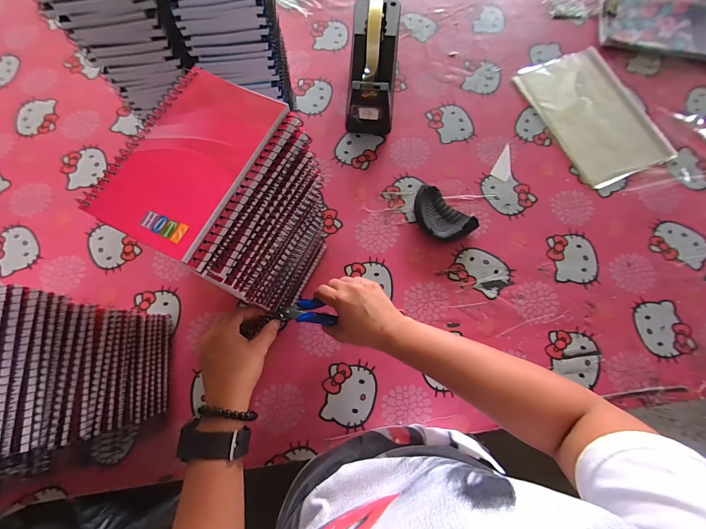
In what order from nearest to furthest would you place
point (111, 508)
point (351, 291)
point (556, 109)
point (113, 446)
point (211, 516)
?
point (211, 516) < point (351, 291) < point (113, 446) < point (556, 109) < point (111, 508)

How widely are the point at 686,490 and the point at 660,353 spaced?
0.336m

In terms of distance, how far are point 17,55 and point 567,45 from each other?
1.062m

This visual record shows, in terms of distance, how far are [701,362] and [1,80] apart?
4.143 feet

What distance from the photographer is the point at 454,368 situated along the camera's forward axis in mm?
345

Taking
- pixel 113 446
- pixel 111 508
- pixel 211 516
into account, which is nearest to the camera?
pixel 211 516

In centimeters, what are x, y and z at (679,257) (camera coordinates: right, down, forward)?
(50.5, -1.1, 48.7)

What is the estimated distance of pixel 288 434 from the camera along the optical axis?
0.422 metres

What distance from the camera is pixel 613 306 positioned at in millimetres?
464

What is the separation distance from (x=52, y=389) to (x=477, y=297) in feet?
1.643

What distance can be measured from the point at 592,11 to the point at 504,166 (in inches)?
16.43

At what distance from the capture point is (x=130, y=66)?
1.162 ft

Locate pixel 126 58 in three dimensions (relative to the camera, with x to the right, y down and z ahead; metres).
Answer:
(-0.249, -0.226, 0.345)

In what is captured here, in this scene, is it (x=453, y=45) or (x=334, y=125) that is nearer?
(x=334, y=125)

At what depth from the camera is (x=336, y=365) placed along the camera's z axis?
446mm

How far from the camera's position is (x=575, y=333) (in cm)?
45.7

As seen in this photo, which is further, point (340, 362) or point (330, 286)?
point (340, 362)

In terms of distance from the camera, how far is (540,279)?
1.571 ft

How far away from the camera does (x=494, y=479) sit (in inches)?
8.80

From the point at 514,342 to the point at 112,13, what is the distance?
1.963 feet

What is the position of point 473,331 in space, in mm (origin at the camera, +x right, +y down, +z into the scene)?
(175, 97, 454)

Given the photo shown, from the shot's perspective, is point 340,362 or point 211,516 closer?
point 211,516

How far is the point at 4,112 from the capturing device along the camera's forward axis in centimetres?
56.6
